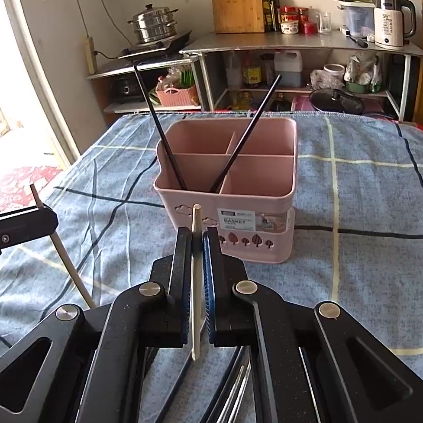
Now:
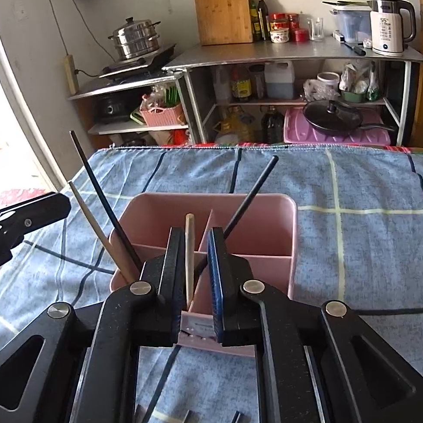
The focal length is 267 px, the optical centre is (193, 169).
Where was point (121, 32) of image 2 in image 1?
[140, 17]
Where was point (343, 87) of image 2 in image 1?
[348, 78]
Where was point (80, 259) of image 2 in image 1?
[111, 196]
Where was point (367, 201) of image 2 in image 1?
[358, 155]
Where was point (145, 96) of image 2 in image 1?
[161, 77]
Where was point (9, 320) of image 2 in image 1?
[38, 251]
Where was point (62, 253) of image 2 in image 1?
[93, 193]
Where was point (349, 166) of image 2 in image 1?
[344, 129]
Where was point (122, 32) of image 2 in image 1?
[141, 17]
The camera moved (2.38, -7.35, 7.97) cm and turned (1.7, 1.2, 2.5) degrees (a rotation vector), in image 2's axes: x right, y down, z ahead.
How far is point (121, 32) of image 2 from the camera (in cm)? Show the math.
Match in image 1: (140, 17)
Lens distortion: too large to triangulate
Depth ≈ 123.6 cm
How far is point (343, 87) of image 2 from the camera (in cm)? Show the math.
Match in image 1: (348, 78)
Lens distortion: too large to triangulate
Depth ≈ 119.1 cm
